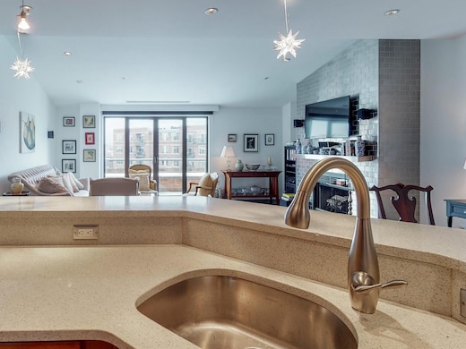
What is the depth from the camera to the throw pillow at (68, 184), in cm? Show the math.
Edges: (64, 173), (71, 195)
Physical size across the view ≈ 41.2 cm
Apparent size = √((71 - 64)² + (195 - 173)²) = 23 px
Focal length ≈ 300 px
Depth = focal length × physical size / apparent size = 300 × 41.2 / 23 = 537.4 cm
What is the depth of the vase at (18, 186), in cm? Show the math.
Edges: (17, 177), (17, 195)
Physical size across the view ≈ 23.7 cm
Apparent size = 195 - 177 = 18 px
Depth = focal length × physical size / apparent size = 300 × 23.7 / 18 = 395.0 cm
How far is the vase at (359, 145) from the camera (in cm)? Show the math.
Edges: (359, 136), (359, 157)
Physical size across the view ≈ 28.5 cm
Apparent size = 157 - 136 = 21 px
Depth = focal length × physical size / apparent size = 300 × 28.5 / 21 = 407.1 cm
